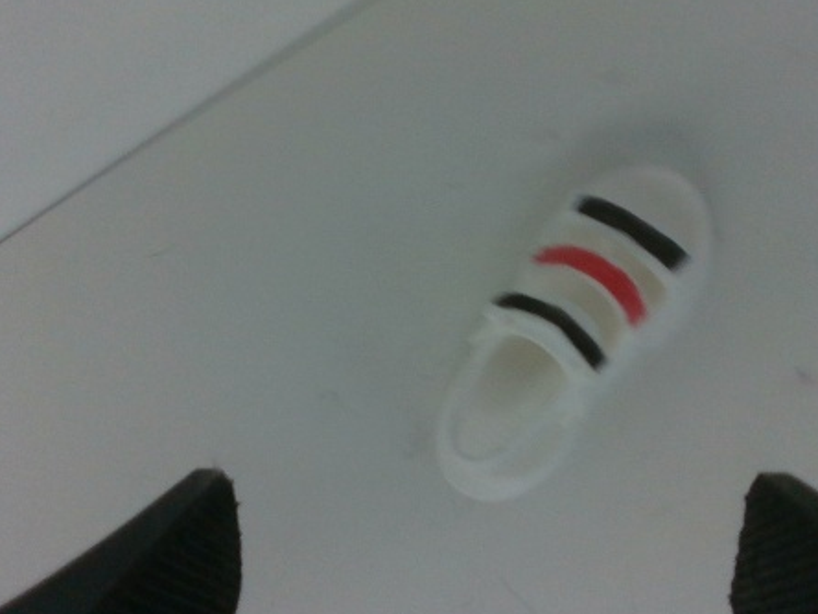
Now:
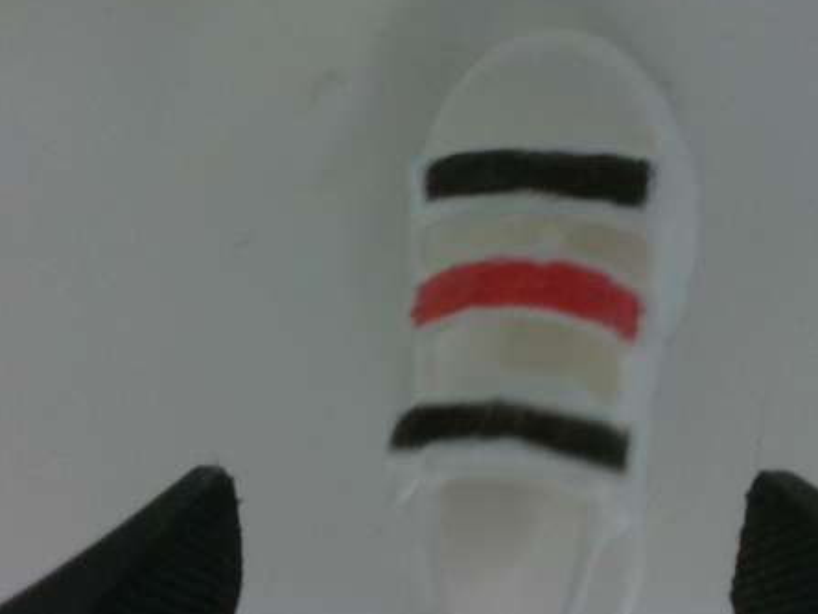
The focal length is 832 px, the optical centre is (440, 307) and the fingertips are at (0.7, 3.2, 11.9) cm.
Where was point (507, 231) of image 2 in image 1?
[603, 245]
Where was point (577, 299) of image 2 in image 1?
[619, 290]
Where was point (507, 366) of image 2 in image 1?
[569, 298]
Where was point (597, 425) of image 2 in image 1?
[597, 346]
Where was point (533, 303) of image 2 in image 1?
[599, 280]
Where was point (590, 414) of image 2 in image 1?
[596, 340]
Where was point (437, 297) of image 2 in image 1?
[552, 252]
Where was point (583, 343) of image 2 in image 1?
[607, 309]
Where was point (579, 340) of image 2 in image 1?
[606, 307]
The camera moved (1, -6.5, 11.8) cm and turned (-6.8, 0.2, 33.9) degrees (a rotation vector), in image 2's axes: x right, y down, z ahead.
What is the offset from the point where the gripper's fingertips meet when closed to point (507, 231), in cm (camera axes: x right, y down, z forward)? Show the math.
Match in image 1: (603, 245)
Lens distortion: small
Without the rotation = (603, 245) rotated by (6.8, -0.2, -33.9) degrees = (511, 68)
Parallax in y = 68 - 231 = -163 px
Pixels from centre = 68 - 307 = -239 px
Depth = (focal length × move down - pixels from centre × move ahead) / parallax = (832 × (-6.5) - (-239) × 11.8) / (-163) = (-5408 - (-2820.2)) / (-163) = -2587.8 / (-163) = 15.9 cm
Right of the camera = (x - centre x) × depth / focal length = (507 - 440) × 15.9 / 832 = 1.3 cm
Down from the camera = (y - centre y) × depth / focal length = (231 - 307) × 15.9 / 832 = -1.5 cm
From the fingertips = (right, down, depth) - fingertips = (1.3, -1.5, 15.9) - (0.7, 3.2, 11.9) = (0.6, -4.7, 4.0) cm
Is that point where the fingertips would close? no
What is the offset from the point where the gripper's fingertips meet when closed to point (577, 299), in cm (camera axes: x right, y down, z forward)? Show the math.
Match in image 1: (619, 290)
Lens distortion: small
Without the rotation = (619, 290) rotated by (6.8, -0.2, -33.9) degrees = (550, 98)
Parallax in y = 98 - 299 = -201 px
Pixels from centre = 98 - 307 = -209 px
Depth = (focal length × move down - pixels from centre × move ahead) / parallax = (832 × (-6.5) - (-209) × 11.8) / (-201) = (-5408 - (-2466.2)) / (-201) = -2941.8 / (-201) = 14.6 cm
Right of the camera = (x - centre x) × depth / focal length = (577 - 440) × 14.6 / 832 = 2.4 cm
Down from the camera = (y - centre y) × depth / focal length = (299 - 307) × 14.6 / 832 = -0.1 cm
From the fingertips = (right, down, depth) - fingertips = (2.4, -0.1, 14.6) - (0.7, 3.2, 11.9) = (1.7, -3.3, 2.7) cm
Is that point where the fingertips would close? no
